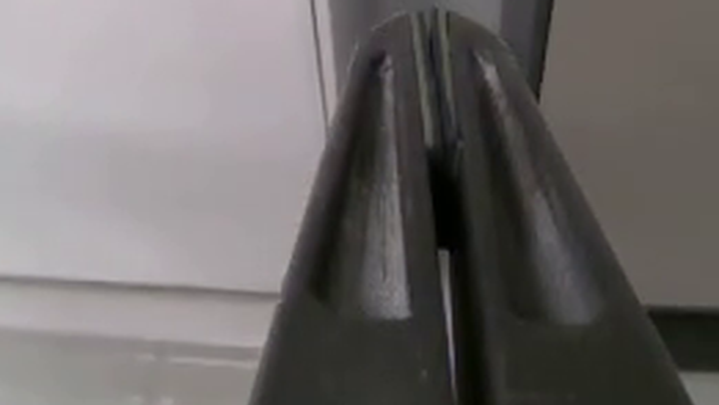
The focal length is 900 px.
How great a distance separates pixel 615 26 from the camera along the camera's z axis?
78.3 centimetres

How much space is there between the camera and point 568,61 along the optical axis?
0.829m

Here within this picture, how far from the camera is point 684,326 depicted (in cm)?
118.1

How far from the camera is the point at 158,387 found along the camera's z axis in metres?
1.134

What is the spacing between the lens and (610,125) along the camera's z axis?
0.917 metres
